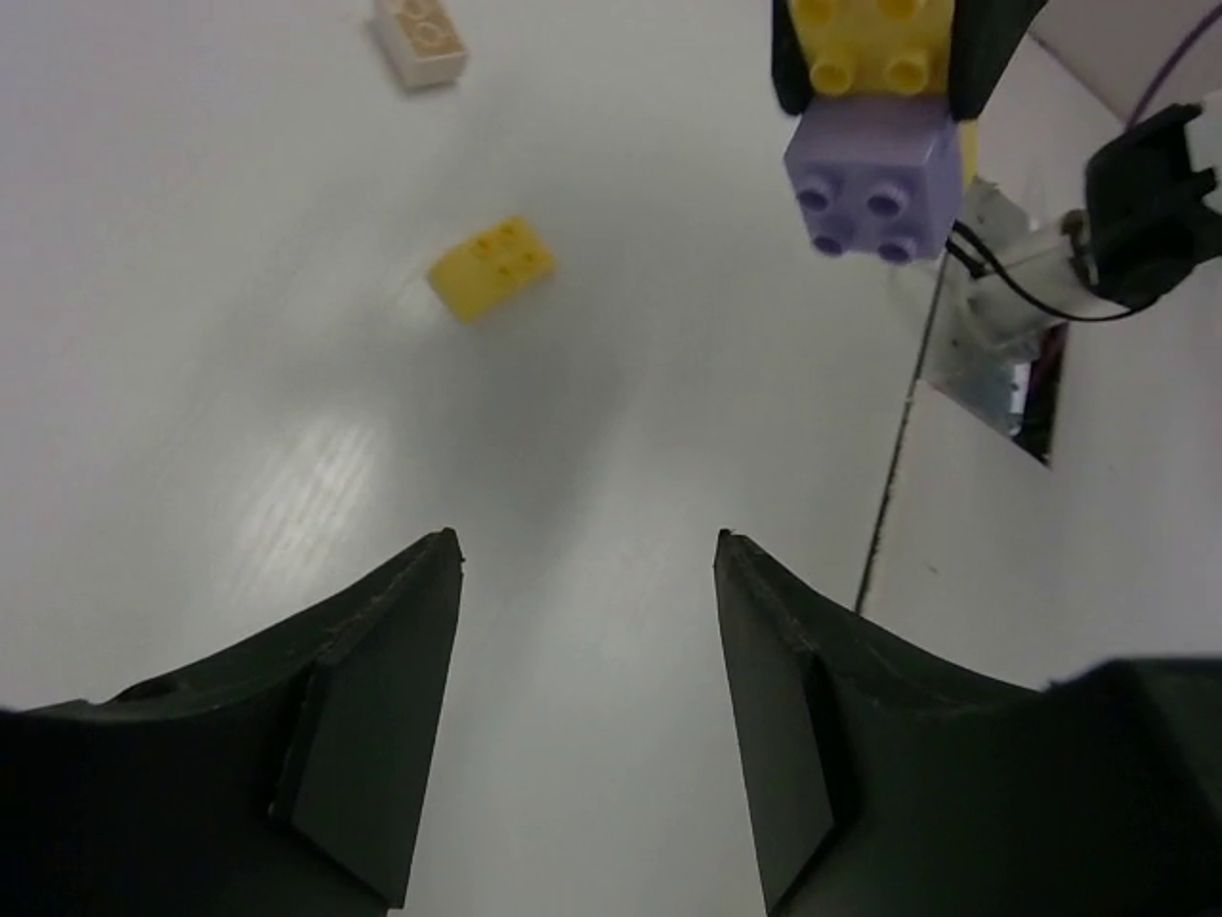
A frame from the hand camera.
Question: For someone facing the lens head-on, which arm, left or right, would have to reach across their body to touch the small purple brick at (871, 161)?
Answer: right

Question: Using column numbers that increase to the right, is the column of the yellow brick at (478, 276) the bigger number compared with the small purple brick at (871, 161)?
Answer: no

